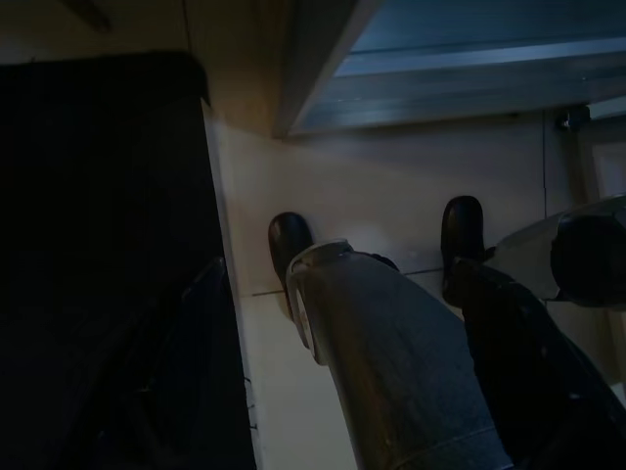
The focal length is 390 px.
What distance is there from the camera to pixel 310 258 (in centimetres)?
35.3

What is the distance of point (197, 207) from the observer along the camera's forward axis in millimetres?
601

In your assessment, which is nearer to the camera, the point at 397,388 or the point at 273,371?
the point at 397,388

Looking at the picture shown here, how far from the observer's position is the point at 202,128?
599mm

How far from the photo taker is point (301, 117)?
1.366ft

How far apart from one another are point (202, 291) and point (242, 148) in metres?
0.549

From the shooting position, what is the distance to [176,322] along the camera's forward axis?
0.079 m

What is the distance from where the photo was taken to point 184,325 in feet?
0.267

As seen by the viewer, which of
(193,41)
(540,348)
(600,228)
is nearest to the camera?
(540,348)

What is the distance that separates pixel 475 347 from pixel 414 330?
7.7cm

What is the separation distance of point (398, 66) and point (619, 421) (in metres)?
0.301

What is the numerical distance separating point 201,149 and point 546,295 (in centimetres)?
49.4

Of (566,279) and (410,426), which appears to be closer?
(410,426)

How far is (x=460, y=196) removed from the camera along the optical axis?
665 millimetres

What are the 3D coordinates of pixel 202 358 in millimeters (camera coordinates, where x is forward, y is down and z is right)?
(93, 30, -26)

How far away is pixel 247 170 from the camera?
62.2 centimetres

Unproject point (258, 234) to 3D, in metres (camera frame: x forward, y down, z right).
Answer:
(0.631, 0.000, -0.086)

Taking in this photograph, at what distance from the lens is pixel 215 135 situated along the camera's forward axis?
0.605 metres

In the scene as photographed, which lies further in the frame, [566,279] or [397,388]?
[566,279]

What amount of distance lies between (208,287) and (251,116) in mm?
554

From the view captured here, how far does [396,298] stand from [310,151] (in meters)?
0.463

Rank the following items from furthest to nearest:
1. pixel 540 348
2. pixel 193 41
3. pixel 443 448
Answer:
pixel 193 41 → pixel 443 448 → pixel 540 348

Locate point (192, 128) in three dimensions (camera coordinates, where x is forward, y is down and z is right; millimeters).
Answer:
(599, -162, -184)
